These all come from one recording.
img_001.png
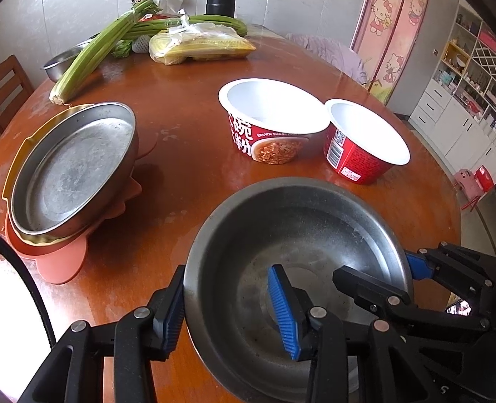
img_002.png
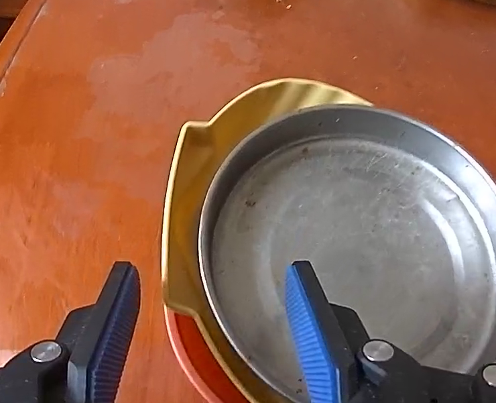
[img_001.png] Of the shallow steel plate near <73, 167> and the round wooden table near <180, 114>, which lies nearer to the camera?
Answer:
shallow steel plate
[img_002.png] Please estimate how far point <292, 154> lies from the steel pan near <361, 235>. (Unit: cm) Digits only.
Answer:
4.6
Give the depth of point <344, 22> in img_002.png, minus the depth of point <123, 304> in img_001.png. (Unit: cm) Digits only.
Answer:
19.5
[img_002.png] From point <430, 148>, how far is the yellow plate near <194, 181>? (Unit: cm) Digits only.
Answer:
11.0
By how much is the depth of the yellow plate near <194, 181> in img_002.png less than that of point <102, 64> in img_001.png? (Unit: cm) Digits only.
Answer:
21.5
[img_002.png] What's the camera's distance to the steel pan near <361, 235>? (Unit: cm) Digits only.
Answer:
16.9
